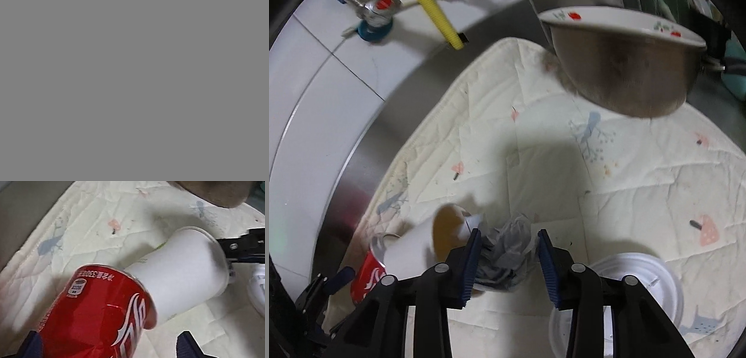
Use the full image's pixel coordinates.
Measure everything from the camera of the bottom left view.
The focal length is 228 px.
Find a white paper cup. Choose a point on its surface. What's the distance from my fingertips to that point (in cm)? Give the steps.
Where the fingertips would meet: pixel (109, 335), depth ≈ 13.1 cm
White paper cup: pixel (181, 277), depth ≈ 17.2 cm
Ahead = object depth − fingertip depth = 17.2 − 13.1 = 4.1 cm
Right of the fingertips ≈ 5.6 cm
Down from the fingertips ≈ -3.3 cm
Total distance = √(ahead² + right² + down²) = √(4.1² + 5.6² + (-3.3)²) = 7.7 cm
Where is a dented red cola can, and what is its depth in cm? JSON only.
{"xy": [85, 351], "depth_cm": 11.8}
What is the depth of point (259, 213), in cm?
37.1
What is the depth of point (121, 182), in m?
0.322
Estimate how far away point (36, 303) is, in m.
0.190
